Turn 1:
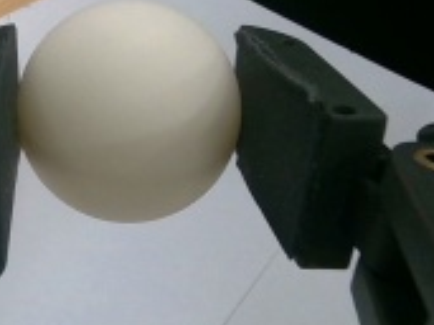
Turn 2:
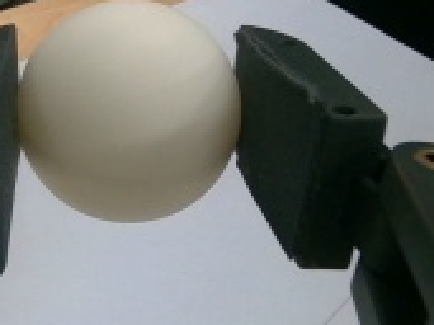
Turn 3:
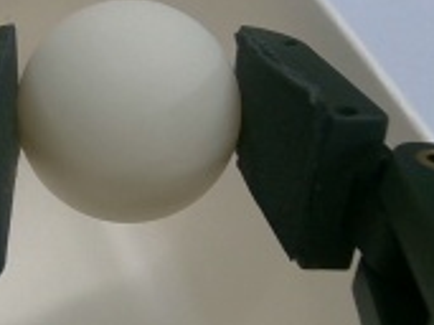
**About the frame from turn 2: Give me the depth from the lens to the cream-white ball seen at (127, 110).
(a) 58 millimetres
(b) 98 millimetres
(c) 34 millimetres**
b

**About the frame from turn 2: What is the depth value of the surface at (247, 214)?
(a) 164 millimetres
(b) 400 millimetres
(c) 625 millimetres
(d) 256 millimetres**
b

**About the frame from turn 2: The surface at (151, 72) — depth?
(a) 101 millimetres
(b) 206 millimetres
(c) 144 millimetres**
a

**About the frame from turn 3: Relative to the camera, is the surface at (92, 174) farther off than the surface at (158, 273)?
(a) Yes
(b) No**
b

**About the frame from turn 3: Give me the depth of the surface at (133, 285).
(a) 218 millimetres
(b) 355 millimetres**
a

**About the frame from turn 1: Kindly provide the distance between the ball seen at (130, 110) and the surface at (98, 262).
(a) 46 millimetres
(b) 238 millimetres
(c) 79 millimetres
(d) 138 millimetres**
b

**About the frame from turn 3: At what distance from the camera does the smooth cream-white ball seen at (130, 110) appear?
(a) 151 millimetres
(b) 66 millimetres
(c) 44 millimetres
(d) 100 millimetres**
d

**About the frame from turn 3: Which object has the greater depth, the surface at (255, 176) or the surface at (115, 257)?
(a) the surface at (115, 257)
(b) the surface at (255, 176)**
a

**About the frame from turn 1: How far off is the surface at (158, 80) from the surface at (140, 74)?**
3 millimetres.

